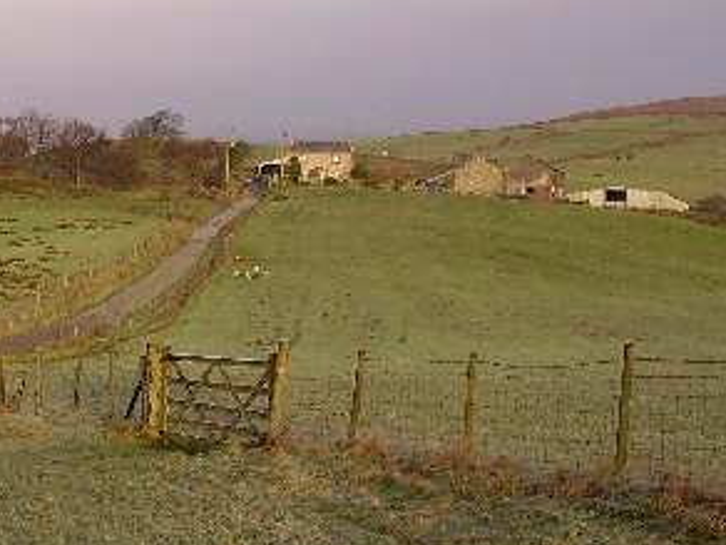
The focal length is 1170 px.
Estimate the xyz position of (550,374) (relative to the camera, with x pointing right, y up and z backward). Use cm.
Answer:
(511, -280, -3343)

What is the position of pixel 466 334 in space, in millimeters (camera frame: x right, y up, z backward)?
(3977, -2434, -47147)

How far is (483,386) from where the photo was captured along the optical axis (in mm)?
29833

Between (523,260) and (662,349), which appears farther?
(523,260)

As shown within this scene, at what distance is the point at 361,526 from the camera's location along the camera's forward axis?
13001mm

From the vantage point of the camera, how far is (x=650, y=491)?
1208 cm

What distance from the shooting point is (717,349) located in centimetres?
4090

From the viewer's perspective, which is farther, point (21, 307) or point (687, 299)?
point (687, 299)

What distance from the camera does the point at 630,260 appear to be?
7661 cm

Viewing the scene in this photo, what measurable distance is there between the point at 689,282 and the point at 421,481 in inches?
2297

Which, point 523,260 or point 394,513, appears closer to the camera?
point 394,513

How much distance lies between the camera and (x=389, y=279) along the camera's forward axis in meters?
64.6

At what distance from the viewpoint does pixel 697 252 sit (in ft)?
263

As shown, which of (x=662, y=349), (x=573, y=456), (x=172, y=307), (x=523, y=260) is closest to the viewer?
(x=573, y=456)

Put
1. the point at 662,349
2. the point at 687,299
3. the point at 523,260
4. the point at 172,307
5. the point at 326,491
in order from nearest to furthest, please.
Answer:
the point at 326,491
the point at 662,349
the point at 172,307
the point at 687,299
the point at 523,260

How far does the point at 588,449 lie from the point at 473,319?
32406 millimetres

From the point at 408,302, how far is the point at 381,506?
43102 millimetres

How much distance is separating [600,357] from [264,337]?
465 inches

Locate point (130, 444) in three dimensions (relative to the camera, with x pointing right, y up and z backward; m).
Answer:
(-3.90, -2.89, -19.43)

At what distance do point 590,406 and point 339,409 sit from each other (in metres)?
5.55

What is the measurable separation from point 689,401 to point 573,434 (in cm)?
657

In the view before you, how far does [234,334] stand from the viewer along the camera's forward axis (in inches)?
1727

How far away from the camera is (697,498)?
38.2 feet
